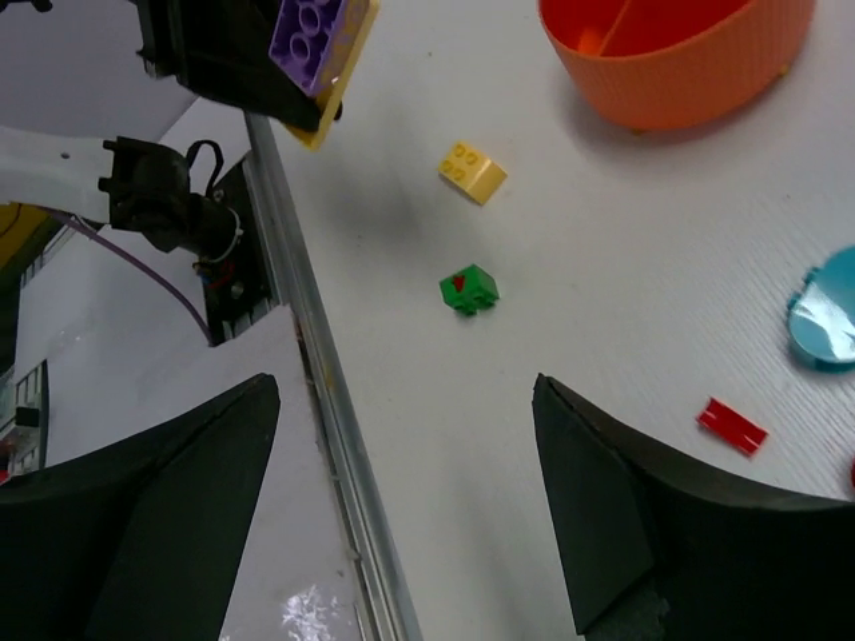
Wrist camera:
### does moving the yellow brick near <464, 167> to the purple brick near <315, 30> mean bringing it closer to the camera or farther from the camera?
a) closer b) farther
a

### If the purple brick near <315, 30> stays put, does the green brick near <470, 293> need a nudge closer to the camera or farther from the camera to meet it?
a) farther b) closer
b

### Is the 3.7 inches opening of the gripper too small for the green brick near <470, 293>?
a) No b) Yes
a

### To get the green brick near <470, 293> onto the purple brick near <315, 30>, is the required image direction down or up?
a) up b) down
a

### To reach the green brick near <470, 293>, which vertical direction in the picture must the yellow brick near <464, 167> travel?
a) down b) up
a

